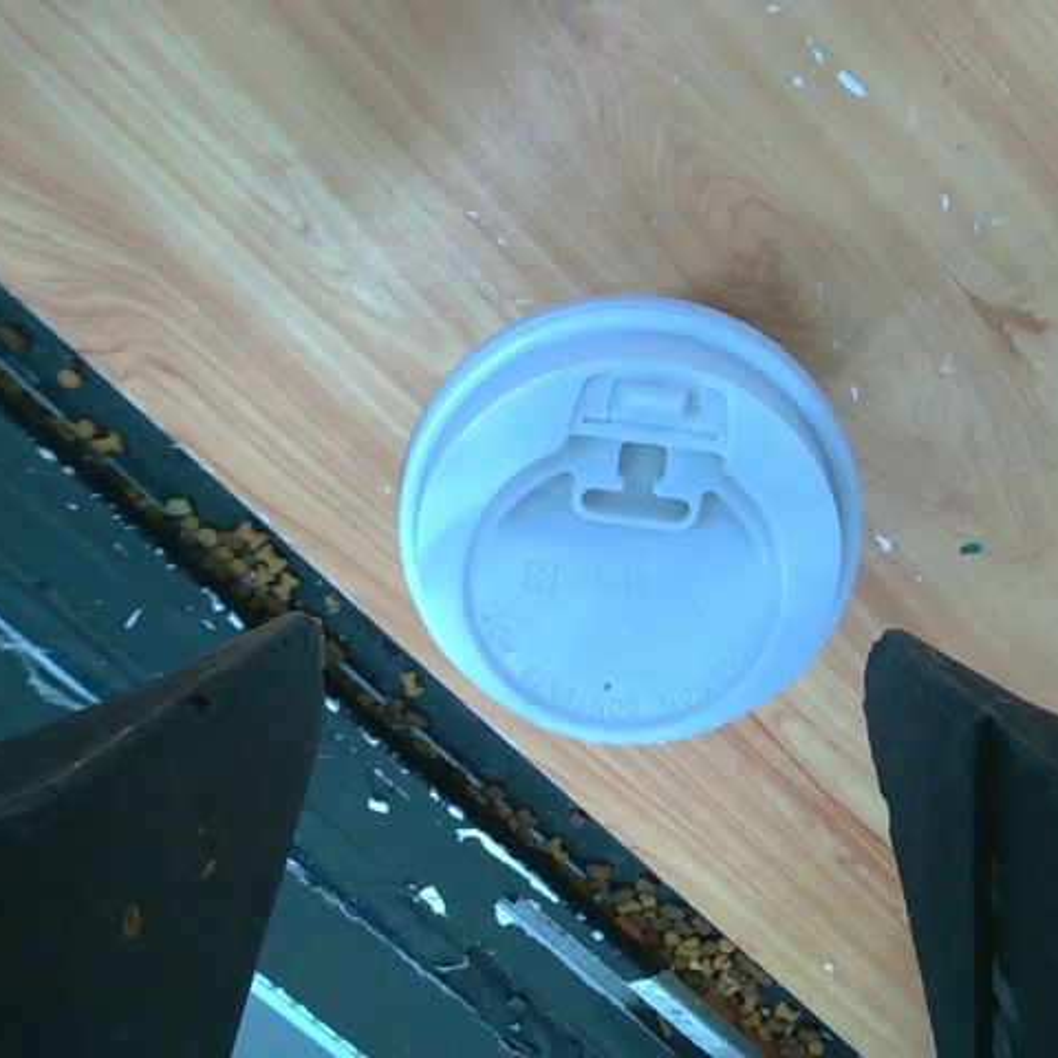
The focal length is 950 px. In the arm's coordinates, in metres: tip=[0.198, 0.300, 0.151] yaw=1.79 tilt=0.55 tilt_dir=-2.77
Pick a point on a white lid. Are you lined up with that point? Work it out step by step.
White lid: at (629, 483)
Spot straight below the gripper: (613, 570)
Gap right in the picture ≈ 0.003 m
Gap up in the picture ≈ 0.017 m
Picture right, in the arm's axes = (cos(yaw), sin(yaw)) = (cos(1.79), sin(1.79)) = (-0.217, 0.976)
Picture up, in the arm's axes = (-sin(yaw), cos(yaw)) = (-0.976, -0.217)
Move = gap right * picture right + gap up * picture up = 0.003 * (-0.217, 0.976) + 0.017 * (-0.976, -0.217) = (-0.017, -0.001) m
New position = tip + move = (0.198, 0.300) + (-0.017, -0.001) = (0.181, 0.299) m
Distance to move = sqrt((-0.017)^2 + (-0.001)^2) = 0.017 m
Lined up (within 0.02 m)? 0.017 < 0.02, so yes
